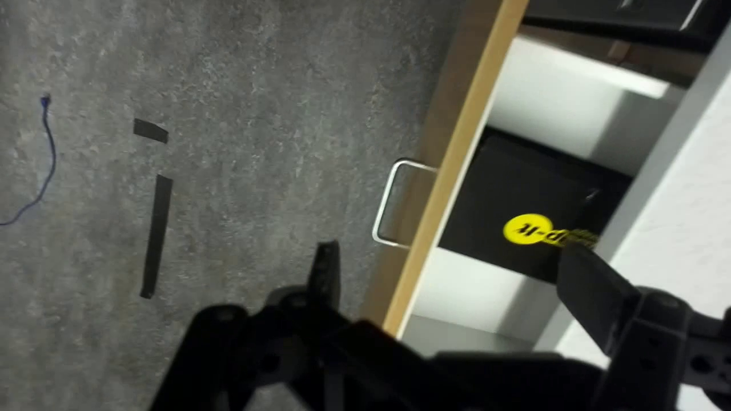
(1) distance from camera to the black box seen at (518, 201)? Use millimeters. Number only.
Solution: 450
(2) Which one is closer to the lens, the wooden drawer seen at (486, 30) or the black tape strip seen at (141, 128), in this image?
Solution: wooden drawer
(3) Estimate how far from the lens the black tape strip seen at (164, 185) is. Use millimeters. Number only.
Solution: 1321
